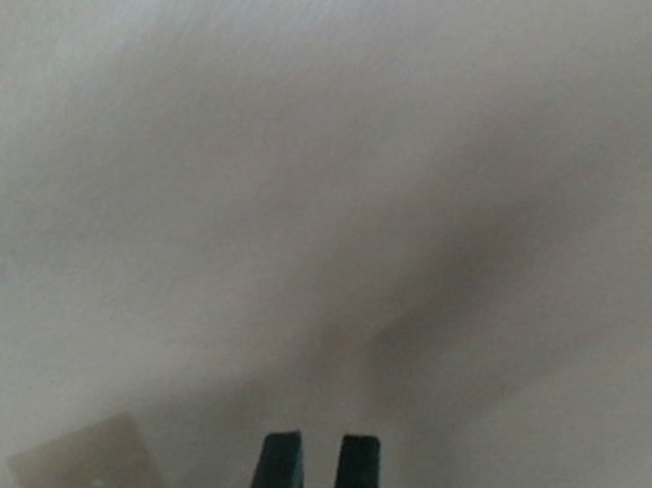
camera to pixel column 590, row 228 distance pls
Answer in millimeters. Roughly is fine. 172
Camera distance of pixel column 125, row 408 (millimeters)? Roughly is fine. 183
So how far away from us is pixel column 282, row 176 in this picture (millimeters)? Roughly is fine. 170
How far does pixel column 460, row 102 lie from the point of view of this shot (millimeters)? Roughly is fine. 165
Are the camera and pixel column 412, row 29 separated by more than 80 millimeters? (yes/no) Yes
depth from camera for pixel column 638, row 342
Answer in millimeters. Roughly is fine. 178
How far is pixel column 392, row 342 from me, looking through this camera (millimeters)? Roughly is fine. 179
